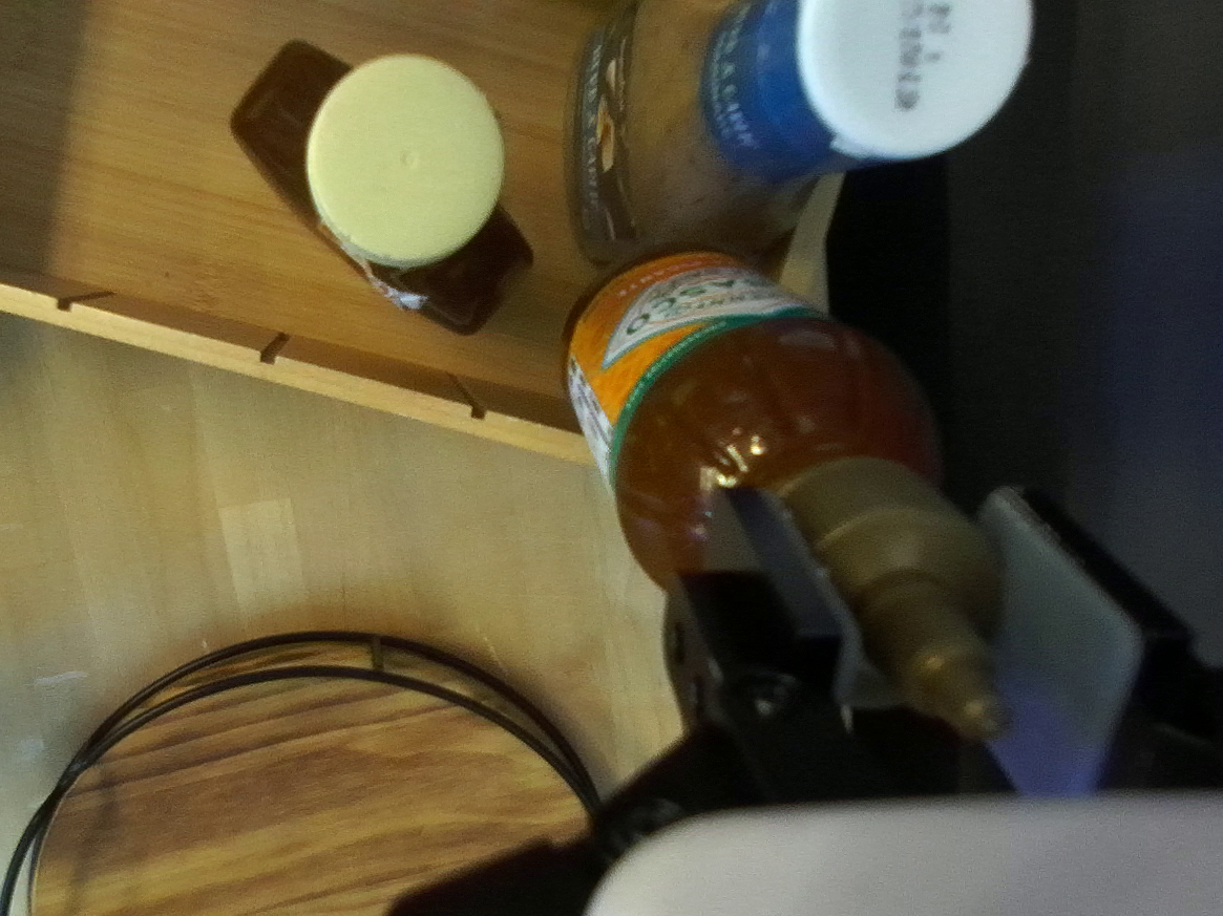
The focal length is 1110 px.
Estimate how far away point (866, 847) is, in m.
0.08
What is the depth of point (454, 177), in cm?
19.6
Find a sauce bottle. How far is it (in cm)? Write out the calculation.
Position in the image: (373, 140)
Edges: (329, 244), (475, 88)
Span in the image = sqrt((475 - 329)^2 + (244 - 88)^2) = 214 px
True span ≈ 3.7 cm
Distance from the camera = focal length * true span / span in the image = 1110 * 3.7 / 214 = 19.2 cm
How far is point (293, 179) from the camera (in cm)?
26.6
